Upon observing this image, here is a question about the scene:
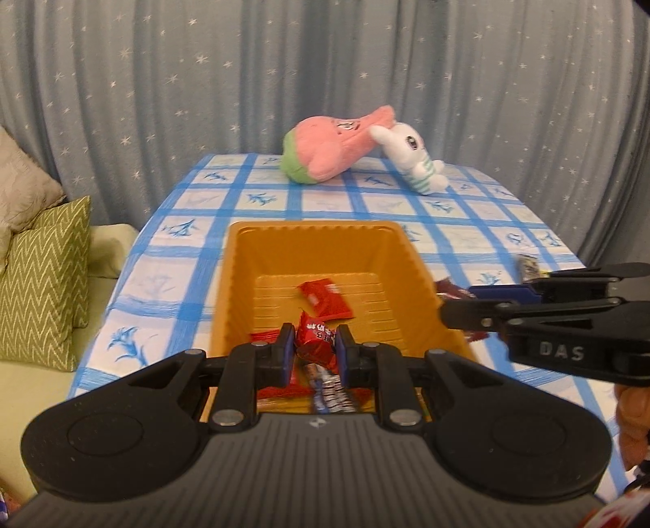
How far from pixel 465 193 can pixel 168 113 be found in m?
0.812

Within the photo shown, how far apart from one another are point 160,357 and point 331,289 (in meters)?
0.202

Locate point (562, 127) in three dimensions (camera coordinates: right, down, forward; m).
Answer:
(0.933, -0.495, 0.787)

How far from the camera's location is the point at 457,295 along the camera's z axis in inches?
6.85

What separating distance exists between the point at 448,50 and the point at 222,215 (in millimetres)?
689

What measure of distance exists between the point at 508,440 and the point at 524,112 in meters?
1.055

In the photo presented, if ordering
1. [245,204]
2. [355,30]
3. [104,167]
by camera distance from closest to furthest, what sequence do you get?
[245,204], [355,30], [104,167]

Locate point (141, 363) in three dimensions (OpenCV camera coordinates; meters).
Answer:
(-0.181, 0.110, 0.261)

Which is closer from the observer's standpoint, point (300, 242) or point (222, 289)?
point (222, 289)

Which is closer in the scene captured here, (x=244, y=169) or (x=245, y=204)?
(x=245, y=204)

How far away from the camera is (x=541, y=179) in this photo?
0.945 meters

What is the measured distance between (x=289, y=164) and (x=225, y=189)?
137 mm

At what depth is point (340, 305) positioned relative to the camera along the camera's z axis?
0.333 metres

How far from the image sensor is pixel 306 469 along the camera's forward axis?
0.046 m

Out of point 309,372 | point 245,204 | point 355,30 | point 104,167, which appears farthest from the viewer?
point 104,167

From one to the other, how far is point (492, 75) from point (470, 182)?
38.6cm

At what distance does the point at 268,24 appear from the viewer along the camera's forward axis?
58.6cm

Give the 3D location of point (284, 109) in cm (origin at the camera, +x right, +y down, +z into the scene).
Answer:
(-8.7, -40.3, 75.8)

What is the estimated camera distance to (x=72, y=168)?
745 mm

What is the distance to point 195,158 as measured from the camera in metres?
0.801

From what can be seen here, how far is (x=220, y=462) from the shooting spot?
1.79 inches

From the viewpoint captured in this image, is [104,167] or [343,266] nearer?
[343,266]

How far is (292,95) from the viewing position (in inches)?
29.05
